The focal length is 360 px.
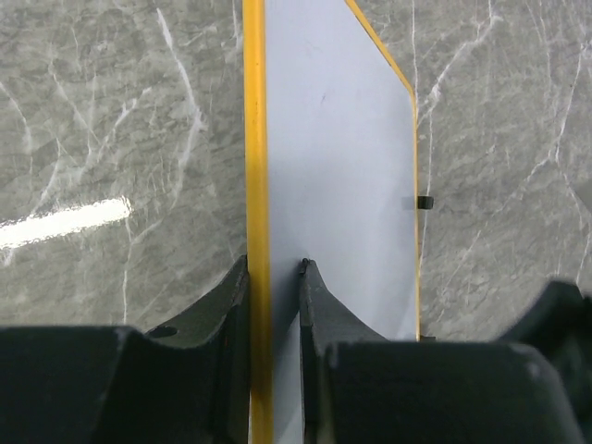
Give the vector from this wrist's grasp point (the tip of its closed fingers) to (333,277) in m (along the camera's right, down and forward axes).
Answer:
(0.026, 0.010, 0.036)

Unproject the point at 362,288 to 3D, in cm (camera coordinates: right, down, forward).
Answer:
(4.2, 4.0, 22.7)

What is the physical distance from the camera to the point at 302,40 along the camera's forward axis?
0.16m

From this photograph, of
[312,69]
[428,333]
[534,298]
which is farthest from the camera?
[534,298]

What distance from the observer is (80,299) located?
0.892ft

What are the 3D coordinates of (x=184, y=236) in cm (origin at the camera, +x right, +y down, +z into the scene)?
(-9.1, 1.0, 30.0)

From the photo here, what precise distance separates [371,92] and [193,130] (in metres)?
0.15

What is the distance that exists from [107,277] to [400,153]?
265 mm

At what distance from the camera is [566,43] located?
48.6 centimetres

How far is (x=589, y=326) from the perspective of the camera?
151 millimetres

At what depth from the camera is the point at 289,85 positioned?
5.69 inches

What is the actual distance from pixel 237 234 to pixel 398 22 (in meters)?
0.28

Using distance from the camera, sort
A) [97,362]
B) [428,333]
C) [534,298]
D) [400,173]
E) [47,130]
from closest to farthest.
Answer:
[97,362], [47,130], [400,173], [428,333], [534,298]

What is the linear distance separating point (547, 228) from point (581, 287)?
110 mm

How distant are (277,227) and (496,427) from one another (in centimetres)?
10.6

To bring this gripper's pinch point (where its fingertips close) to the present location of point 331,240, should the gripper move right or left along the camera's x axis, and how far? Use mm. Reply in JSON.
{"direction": "right", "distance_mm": 24}

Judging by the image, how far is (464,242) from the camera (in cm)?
41.7

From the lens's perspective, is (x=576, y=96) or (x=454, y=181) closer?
(x=454, y=181)

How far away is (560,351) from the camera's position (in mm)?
139

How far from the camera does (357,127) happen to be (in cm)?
22.2

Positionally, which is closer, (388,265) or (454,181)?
(388,265)

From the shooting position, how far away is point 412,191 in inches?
14.44

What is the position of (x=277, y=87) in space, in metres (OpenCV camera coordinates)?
(-0.007, -0.051, 0.135)

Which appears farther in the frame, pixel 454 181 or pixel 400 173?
pixel 454 181

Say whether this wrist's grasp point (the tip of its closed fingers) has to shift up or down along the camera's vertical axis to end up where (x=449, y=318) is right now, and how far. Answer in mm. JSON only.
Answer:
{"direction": "down", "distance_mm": 89}

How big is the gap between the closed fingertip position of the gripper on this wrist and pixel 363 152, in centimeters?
11.7

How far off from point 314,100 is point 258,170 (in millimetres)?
61
